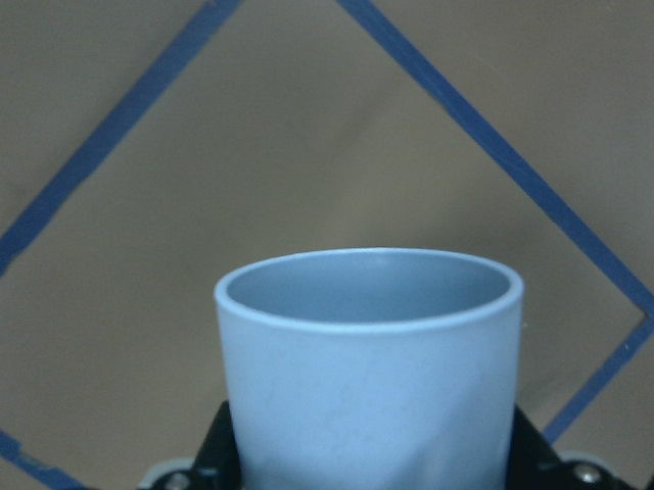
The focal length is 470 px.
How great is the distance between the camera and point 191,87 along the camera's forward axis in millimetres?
190

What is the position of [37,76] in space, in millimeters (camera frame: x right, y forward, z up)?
(-112, 181, 66)

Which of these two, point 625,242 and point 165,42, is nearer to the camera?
point 165,42

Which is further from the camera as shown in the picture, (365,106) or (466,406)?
(365,106)

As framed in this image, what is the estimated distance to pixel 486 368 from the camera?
0.13 m

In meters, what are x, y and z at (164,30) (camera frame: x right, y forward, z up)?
(-0.064, 0.185, 0.085)

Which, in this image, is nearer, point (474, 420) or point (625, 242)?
point (474, 420)

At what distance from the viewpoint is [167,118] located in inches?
7.49

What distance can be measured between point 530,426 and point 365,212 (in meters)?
0.11

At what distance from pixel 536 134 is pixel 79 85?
193 millimetres

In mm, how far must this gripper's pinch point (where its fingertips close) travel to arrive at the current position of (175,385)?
91

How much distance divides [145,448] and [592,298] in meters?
0.22

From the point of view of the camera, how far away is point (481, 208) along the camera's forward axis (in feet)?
0.70

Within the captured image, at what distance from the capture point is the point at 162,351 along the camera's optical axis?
0.20 m

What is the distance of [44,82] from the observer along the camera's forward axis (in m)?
0.18

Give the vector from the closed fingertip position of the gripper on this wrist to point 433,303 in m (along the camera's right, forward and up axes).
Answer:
(0.025, 0.009, 0.037)

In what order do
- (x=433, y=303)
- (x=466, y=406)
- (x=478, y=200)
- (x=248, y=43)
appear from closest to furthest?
(x=466, y=406) < (x=433, y=303) < (x=248, y=43) < (x=478, y=200)

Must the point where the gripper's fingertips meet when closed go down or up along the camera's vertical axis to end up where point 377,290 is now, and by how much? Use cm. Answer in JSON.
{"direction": "up", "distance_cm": 4.2}

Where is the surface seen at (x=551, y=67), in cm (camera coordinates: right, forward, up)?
(9.9, 21.0, 8.0)

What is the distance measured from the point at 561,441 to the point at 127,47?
26.8 centimetres

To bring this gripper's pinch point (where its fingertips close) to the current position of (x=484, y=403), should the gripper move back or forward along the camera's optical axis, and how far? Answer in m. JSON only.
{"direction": "back", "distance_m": 0.035}

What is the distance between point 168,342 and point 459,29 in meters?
0.18

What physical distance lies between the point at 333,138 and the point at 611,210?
0.449 ft

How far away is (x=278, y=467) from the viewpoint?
12.0 cm

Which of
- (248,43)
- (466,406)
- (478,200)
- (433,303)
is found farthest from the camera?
(478,200)

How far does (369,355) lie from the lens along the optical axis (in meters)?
0.11

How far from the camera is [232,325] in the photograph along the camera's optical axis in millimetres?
125
